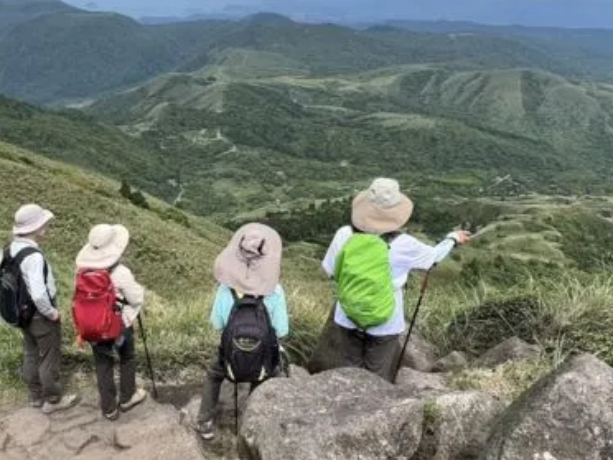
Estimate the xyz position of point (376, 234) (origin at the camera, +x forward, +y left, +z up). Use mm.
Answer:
(7987, -780, -55)

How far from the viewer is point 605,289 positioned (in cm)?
983

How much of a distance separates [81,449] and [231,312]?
2.26 metres

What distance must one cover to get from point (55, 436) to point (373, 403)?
385cm

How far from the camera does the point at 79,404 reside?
28.3 ft

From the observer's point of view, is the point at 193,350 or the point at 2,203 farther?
the point at 2,203

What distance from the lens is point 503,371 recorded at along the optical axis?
8494mm

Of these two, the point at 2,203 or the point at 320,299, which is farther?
the point at 2,203

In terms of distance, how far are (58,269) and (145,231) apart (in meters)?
12.7

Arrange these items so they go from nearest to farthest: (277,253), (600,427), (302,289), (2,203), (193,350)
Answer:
(600,427) < (277,253) < (193,350) < (302,289) < (2,203)

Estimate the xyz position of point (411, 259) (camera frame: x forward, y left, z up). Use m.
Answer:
(8.11, -1.18, -0.34)

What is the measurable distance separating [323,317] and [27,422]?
15.3 ft

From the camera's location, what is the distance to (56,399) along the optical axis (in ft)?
27.8

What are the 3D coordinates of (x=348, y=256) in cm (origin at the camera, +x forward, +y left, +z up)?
(790, -46, -29)

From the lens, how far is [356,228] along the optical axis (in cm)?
811

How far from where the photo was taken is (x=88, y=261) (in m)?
7.72

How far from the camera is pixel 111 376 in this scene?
27.1 feet

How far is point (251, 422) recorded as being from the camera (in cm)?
609

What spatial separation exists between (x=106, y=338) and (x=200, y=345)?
2.28m

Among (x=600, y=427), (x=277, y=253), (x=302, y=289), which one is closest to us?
(x=600, y=427)

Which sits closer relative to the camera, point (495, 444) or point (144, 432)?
point (495, 444)

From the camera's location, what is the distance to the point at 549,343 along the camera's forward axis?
370 inches

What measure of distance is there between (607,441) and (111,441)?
5201mm
